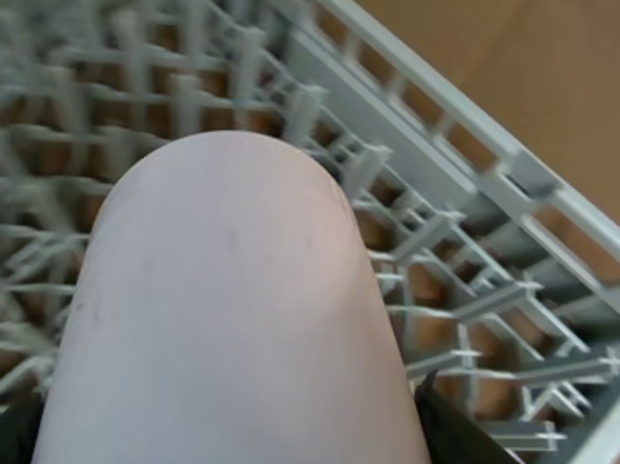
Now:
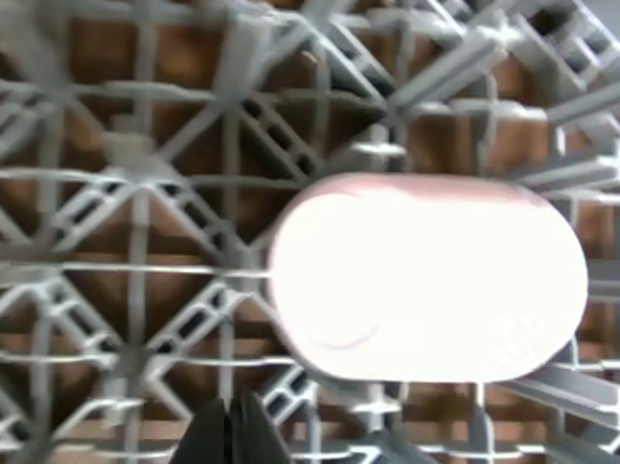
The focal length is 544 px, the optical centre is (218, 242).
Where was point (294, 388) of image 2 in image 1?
hidden
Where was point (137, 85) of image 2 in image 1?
hidden
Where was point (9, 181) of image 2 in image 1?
[28, 293]
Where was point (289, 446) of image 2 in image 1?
out of view
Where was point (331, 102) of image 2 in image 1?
hidden
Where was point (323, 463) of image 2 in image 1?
out of view
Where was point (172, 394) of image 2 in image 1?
hidden
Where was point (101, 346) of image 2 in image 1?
hidden
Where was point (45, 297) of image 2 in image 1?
[44, 370]
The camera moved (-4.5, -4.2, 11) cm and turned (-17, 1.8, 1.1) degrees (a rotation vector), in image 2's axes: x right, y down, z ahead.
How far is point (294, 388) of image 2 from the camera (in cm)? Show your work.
In image 1: hidden, so can't triangulate
Depth by eye ≈ 23.2 cm
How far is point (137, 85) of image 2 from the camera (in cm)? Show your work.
In image 1: hidden, so can't triangulate
Depth by eye ≈ 22.5 cm
